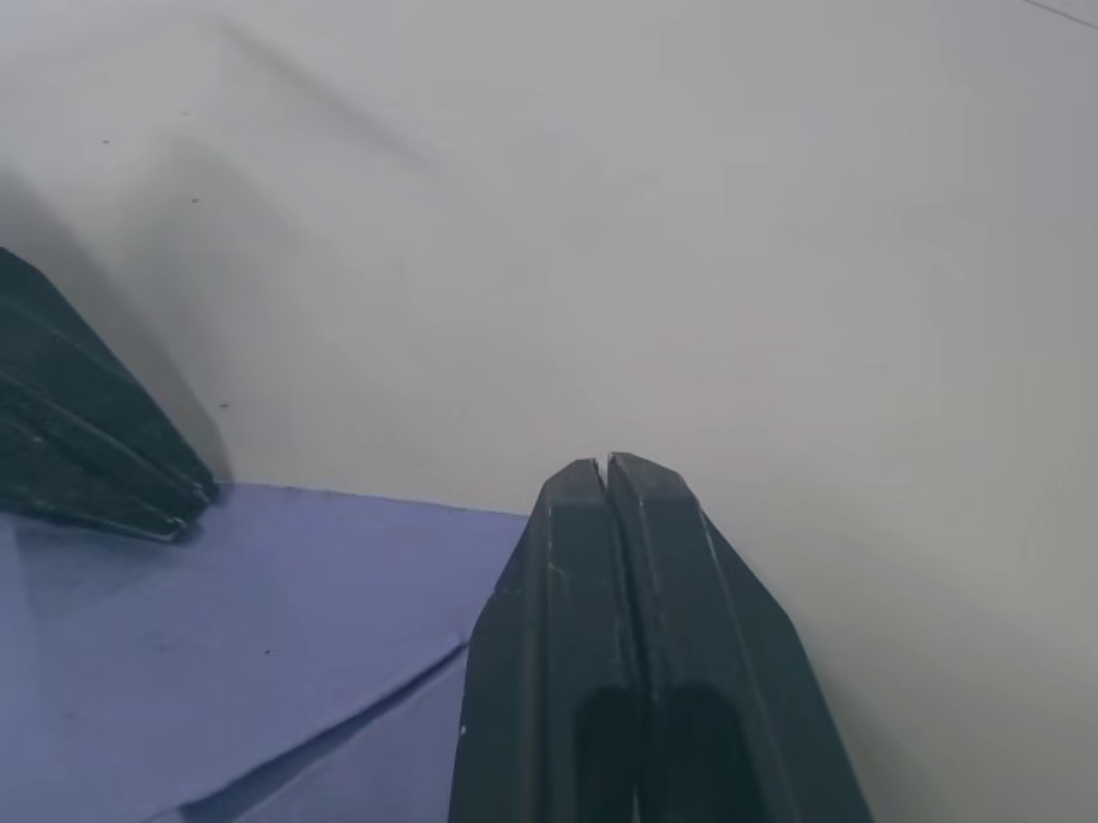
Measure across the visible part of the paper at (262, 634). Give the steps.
Physical size ≈ 3.9 cm
Opposite edges: (262, 487), (262, 763)
Apparent size = 763 - 487 = 276 px
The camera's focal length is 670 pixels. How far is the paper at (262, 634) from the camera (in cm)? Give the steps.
Distance = focal length × physical size / apparent size = 670 × 3.9 / 276 = 9.5 cm
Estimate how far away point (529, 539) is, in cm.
7.4
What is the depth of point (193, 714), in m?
0.086
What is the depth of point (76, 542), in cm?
10.0
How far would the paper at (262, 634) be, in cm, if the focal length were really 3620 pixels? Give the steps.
Distance = focal length × physical size / apparent size = 3620 × 3.9 / 276 = 51.2 cm
